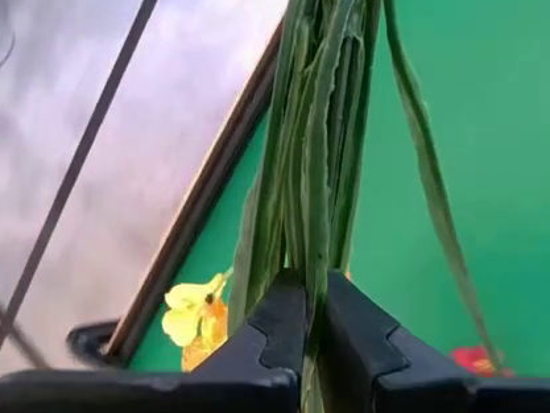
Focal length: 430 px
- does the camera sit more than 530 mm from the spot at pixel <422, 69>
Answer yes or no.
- no
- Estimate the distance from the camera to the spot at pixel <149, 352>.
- 413 mm
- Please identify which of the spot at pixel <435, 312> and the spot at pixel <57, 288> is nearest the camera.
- the spot at pixel <435, 312>
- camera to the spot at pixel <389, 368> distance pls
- 60 mm
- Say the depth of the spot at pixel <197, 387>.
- 34 mm
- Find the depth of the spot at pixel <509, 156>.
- 299 mm
